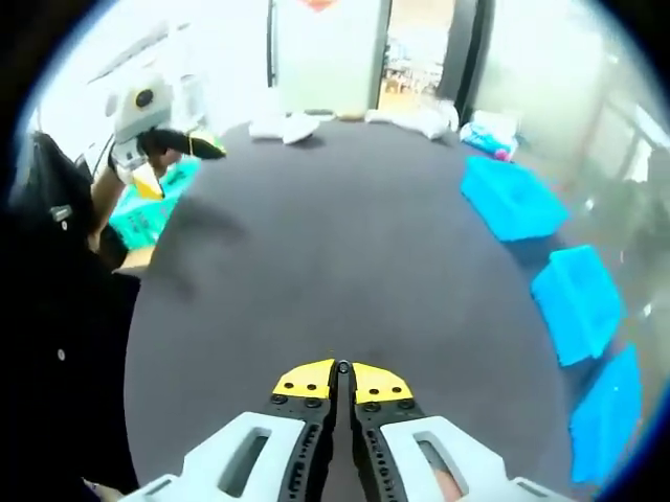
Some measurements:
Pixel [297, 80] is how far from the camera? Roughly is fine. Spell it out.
One hundred fourteen centimetres.
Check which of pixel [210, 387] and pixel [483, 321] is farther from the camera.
Pixel [483, 321].
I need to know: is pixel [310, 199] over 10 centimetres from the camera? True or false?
True.
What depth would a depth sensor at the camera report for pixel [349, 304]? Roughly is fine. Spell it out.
Seventeen centimetres.
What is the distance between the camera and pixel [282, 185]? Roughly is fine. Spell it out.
Twenty-six centimetres.
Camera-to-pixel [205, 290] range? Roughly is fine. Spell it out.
Sixteen centimetres.
